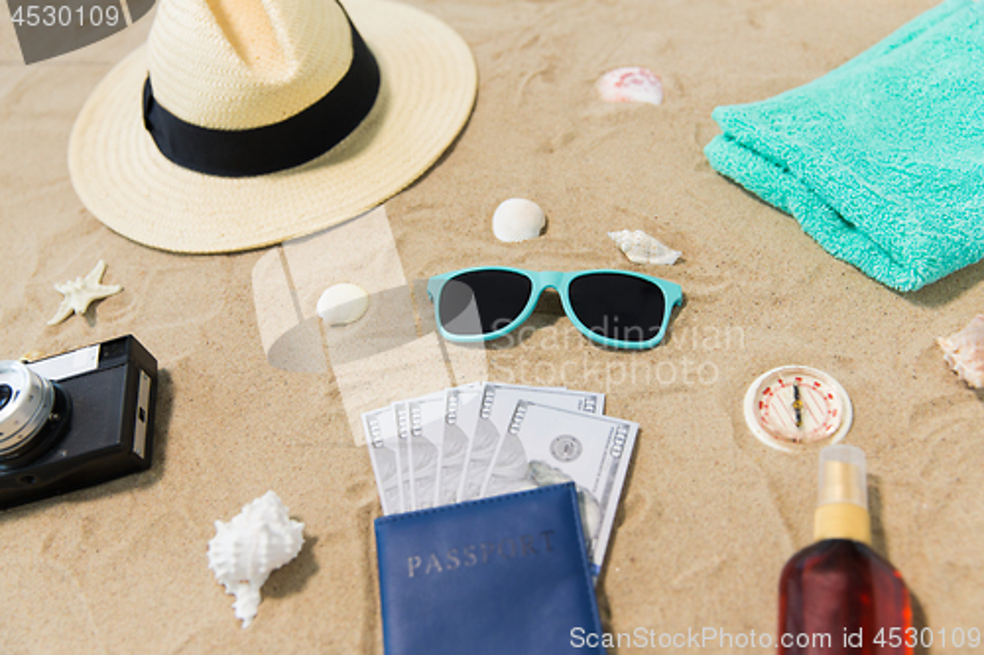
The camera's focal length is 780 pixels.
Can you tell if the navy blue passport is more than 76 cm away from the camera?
no

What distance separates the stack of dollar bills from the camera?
roughly 40.3 cm

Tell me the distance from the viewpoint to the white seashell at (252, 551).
roughly 37.0 cm

